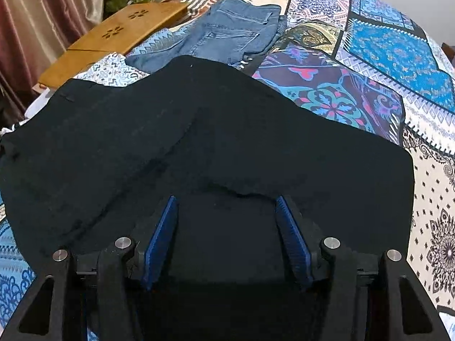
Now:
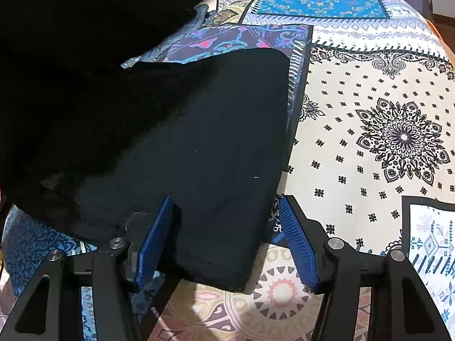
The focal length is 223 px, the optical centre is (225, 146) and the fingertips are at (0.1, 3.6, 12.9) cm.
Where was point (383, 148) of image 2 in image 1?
[437, 261]
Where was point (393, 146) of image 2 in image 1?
[442, 260]
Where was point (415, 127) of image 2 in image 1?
out of view
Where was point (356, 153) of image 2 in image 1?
[425, 267]
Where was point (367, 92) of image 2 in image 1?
[437, 201]
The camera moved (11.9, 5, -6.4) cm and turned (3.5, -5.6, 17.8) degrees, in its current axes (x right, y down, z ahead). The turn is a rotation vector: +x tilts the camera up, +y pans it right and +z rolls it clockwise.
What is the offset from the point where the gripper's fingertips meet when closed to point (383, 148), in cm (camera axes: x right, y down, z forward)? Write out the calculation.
Same point in image 1: (437, 261)
Lens distortion: too large to triangulate
Depth by eye ≈ 15.9 cm
Right of the camera ≈ 13.8 cm
Down from the camera ≈ 0.2 cm
Offset = (right, down, depth) − fingertips = (13.8, 0.2, 15.9) − (0.1, 3.6, 12.9) = (13.7, -3.4, 3.0) cm
If I closed now, would that point be between the fingertips? no
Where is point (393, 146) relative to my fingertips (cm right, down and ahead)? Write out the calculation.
Same point in image 1: (442, 260)
Lens distortion: too large to triangulate
Depth by eye ≈ 15.7 cm
Right of the camera ≈ 15.1 cm
Down from the camera ≈ 0.0 cm
Offset = (right, down, depth) − fingertips = (15.1, 0.0, 15.7) − (0.1, 3.6, 12.9) = (15.0, -3.6, 2.8) cm
If I closed now, would that point be between the fingertips? no
